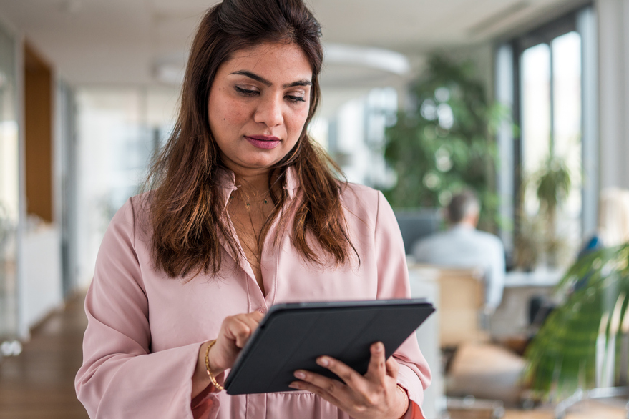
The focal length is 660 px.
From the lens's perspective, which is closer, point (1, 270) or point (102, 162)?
point (1, 270)

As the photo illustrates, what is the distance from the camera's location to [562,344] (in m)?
2.50

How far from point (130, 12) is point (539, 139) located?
270 cm

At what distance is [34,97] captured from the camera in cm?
731

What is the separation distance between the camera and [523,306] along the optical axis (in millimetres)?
3242

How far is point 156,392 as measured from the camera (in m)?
0.97

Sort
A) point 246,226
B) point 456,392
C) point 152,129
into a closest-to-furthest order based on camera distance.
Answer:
point 246,226
point 456,392
point 152,129

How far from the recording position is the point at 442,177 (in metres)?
3.49

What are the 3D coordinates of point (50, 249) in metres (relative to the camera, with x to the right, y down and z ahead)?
(-2.59, 0.39, 6.65)

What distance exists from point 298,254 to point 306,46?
34 centimetres

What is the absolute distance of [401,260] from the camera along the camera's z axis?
45.1 inches

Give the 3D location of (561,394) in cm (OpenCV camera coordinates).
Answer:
(94, 71, 251)

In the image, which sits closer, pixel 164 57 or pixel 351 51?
pixel 351 51

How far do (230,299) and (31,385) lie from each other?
3.16m

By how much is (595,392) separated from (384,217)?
177cm

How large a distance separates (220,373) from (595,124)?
225 centimetres

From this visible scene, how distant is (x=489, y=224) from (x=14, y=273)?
3.68 m

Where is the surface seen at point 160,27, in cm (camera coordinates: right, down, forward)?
(-96, -114, 419)

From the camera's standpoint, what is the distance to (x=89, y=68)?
685 cm

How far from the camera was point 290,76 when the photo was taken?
1.05m

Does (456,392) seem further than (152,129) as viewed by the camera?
No

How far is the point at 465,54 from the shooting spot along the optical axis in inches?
108

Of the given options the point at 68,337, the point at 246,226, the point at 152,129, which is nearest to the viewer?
the point at 246,226
